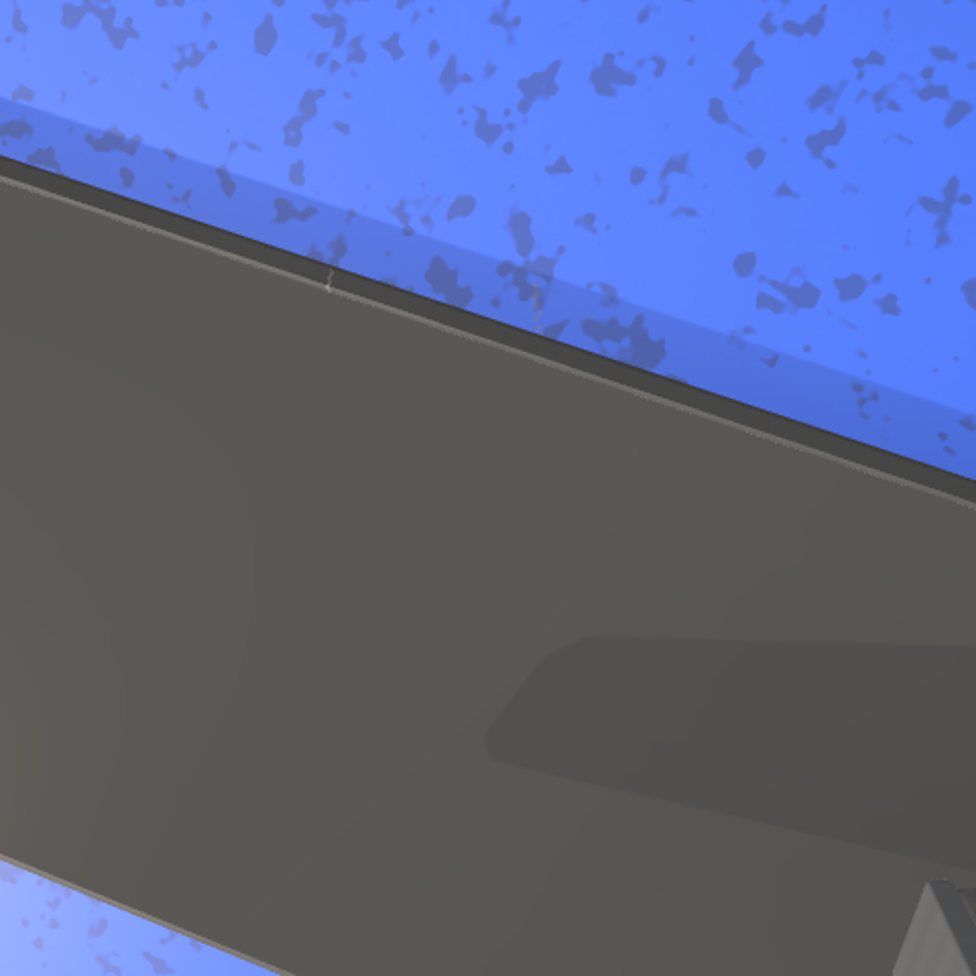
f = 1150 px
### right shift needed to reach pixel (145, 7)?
No.

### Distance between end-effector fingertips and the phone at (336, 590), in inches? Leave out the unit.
1.3

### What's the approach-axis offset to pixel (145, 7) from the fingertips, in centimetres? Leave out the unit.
6.1

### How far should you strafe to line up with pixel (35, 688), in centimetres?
3.7 left

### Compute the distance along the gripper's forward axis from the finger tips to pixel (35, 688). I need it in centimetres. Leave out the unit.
3.1

